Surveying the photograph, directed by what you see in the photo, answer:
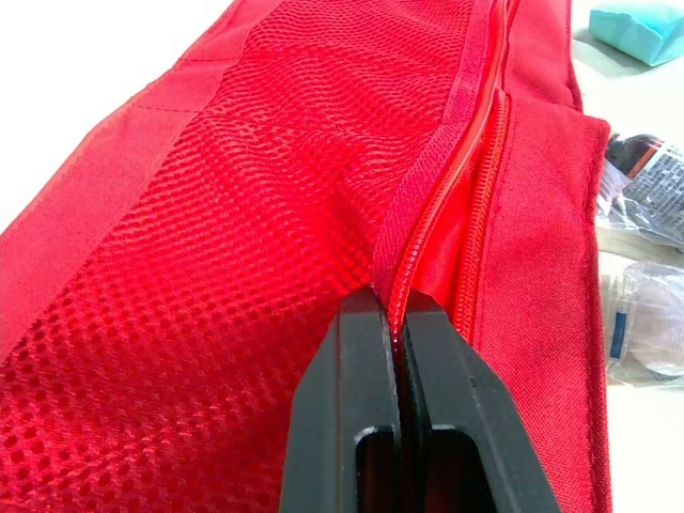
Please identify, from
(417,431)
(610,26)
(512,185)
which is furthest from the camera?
(610,26)

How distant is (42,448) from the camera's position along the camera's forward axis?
3.41 inches

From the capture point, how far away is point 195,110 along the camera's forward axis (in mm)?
148

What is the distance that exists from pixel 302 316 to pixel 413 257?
0.033 m

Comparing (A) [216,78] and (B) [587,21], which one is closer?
(A) [216,78]

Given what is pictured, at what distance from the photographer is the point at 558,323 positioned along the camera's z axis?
4.35 inches

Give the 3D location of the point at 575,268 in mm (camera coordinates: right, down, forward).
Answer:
(68, 3, 121)

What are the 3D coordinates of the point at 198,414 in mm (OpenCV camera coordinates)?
(-31, 34, 91)

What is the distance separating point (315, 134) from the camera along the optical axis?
13.7 centimetres

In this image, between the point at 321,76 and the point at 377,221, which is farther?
the point at 321,76

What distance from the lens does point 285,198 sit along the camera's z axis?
12.3 centimetres

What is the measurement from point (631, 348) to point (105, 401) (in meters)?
0.141

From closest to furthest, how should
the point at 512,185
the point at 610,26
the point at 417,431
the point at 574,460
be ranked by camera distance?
the point at 417,431 → the point at 574,460 → the point at 512,185 → the point at 610,26

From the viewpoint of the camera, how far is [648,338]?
125 millimetres

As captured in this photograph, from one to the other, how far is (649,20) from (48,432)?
30.5 cm

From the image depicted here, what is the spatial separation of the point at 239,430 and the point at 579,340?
8.8 cm

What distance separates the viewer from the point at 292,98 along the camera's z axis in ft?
0.487

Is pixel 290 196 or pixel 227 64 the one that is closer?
pixel 290 196

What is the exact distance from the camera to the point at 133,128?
0.145m

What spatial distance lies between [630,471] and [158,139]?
0.165m

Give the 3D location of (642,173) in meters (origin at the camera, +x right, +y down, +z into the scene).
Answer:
(0.121, -0.034, 0.168)

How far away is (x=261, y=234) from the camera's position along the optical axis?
0.378 feet

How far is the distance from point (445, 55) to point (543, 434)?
13.4 cm
